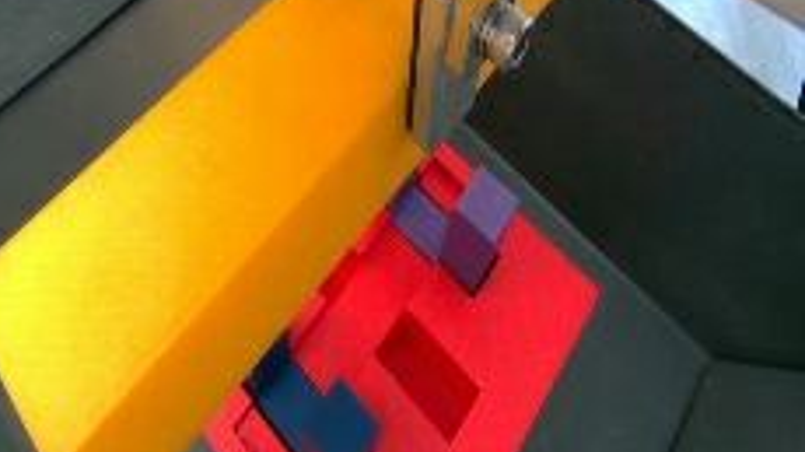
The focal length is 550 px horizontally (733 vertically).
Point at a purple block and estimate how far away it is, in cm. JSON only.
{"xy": [484, 208], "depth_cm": 33.5}
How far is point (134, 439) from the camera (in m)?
0.103
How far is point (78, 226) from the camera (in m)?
0.107
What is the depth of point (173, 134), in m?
0.116
